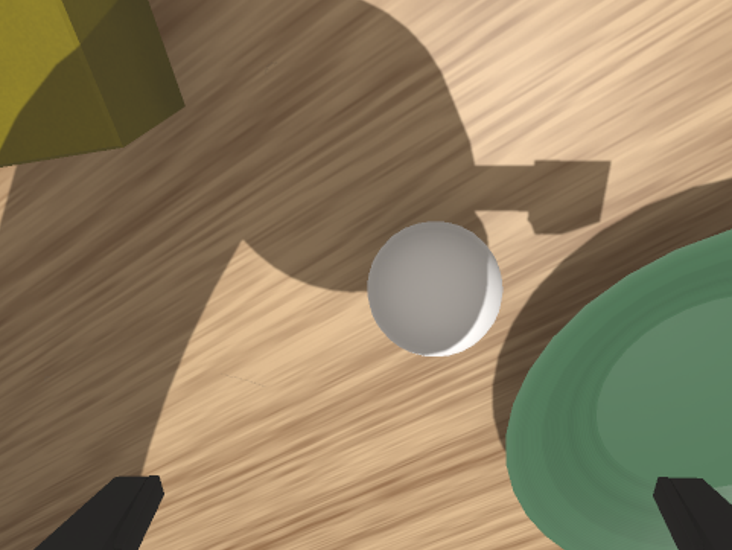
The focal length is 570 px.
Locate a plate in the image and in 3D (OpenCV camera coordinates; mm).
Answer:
(720, 398), at (129, 45, 199)

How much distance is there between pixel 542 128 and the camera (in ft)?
0.532

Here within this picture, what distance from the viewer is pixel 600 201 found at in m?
0.171

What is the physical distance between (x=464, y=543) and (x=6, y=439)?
0.200 metres

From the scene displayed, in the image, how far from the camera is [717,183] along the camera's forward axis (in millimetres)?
165

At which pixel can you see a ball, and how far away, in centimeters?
(434,288), 14.9 centimeters

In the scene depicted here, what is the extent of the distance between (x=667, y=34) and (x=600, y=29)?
0.058 feet

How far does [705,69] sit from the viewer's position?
0.150 meters

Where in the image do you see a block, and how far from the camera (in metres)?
[40, 54], 0.125 metres

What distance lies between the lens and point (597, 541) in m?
0.220

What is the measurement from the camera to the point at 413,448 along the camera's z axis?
0.229m

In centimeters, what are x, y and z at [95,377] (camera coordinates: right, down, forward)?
(-10.2, 3.9, 22.4)

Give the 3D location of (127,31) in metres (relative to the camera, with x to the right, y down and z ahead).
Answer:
(-0.057, -0.058, 0.143)

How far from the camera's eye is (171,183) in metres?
0.182

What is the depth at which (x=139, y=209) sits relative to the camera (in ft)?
0.614
